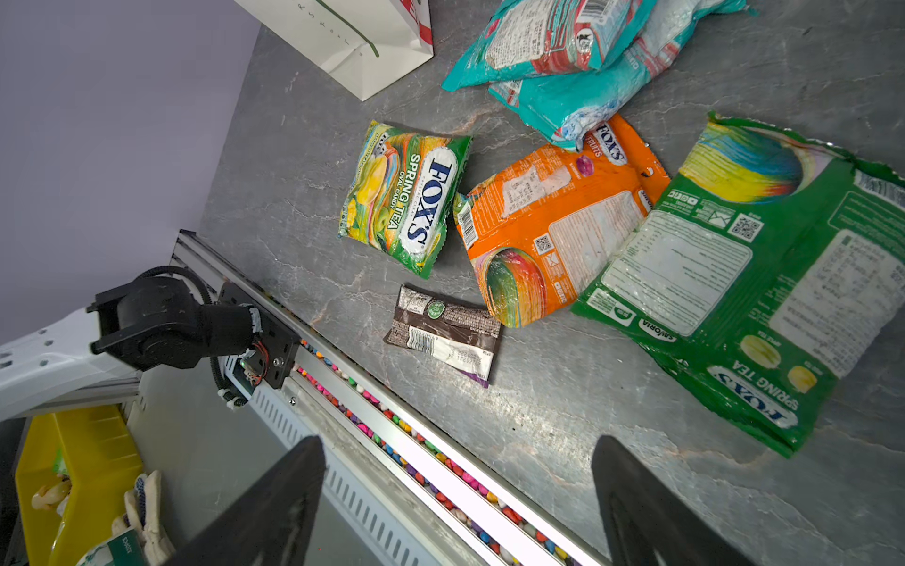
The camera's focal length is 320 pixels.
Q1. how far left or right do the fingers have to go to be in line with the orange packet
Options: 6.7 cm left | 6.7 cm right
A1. 6.7 cm right

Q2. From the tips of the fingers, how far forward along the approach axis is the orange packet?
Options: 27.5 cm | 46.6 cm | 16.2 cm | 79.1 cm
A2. 16.2 cm

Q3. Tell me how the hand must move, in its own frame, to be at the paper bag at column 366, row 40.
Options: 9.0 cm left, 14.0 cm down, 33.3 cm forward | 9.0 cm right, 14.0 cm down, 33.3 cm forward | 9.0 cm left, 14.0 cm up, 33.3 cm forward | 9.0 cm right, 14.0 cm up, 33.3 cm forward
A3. 9.0 cm left, 14.0 cm up, 33.3 cm forward

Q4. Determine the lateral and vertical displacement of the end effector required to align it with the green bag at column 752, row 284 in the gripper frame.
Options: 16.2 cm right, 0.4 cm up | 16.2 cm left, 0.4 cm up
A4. 16.2 cm right, 0.4 cm up

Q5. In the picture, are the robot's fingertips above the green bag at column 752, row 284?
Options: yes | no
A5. no

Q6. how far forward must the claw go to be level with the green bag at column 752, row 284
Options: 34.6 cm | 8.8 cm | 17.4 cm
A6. 8.8 cm

